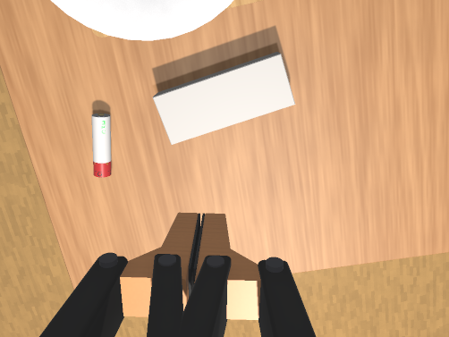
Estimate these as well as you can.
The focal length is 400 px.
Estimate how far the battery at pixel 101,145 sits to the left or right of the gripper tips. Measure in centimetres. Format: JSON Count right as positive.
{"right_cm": -12.7}
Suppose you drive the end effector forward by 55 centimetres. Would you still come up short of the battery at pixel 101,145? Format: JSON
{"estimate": false}
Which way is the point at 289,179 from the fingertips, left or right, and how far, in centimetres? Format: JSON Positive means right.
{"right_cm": 7.0}
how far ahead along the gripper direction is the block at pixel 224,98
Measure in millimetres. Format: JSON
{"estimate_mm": 261}
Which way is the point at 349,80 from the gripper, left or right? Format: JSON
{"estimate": "right"}
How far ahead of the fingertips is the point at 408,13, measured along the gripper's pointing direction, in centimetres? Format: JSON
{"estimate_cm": 29.9}
